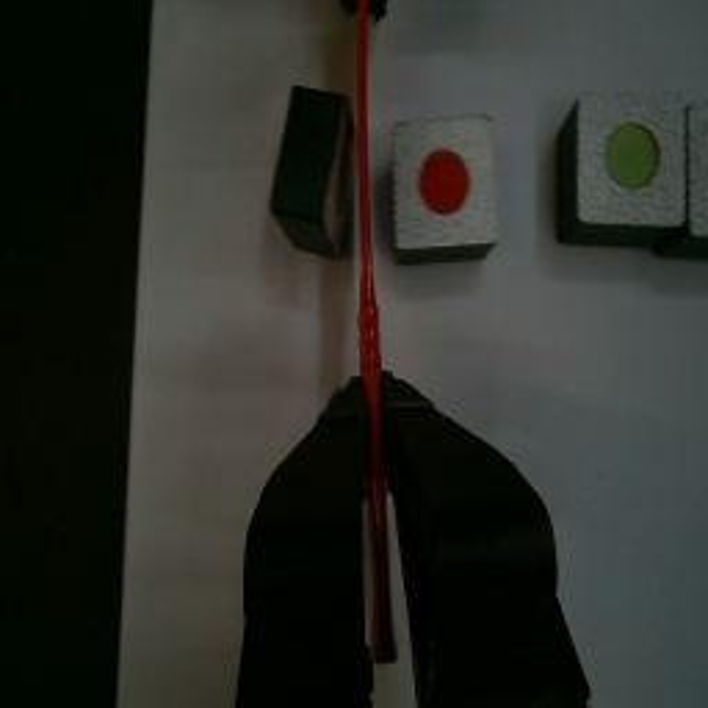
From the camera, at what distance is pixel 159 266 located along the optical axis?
16.1 centimetres

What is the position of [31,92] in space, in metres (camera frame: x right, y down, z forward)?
(-0.129, -0.078, 0.170)

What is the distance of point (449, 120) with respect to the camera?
0.434 feet

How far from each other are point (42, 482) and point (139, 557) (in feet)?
0.142

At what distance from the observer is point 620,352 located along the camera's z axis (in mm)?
143

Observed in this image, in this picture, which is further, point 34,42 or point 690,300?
point 34,42

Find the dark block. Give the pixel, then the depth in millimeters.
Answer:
[311,161], 123 millimeters

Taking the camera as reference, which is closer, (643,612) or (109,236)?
(643,612)

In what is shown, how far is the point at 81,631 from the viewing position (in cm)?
15.4

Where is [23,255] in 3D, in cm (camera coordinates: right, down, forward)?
(-12.9, -2.9, 16.6)

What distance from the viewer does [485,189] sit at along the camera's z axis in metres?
0.131

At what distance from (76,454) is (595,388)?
0.608 ft

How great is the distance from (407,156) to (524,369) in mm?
65

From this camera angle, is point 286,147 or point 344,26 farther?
point 344,26

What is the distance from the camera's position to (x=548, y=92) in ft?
0.494

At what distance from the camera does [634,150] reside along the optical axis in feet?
0.424

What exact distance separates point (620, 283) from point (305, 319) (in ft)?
0.353

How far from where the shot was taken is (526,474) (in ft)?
0.471
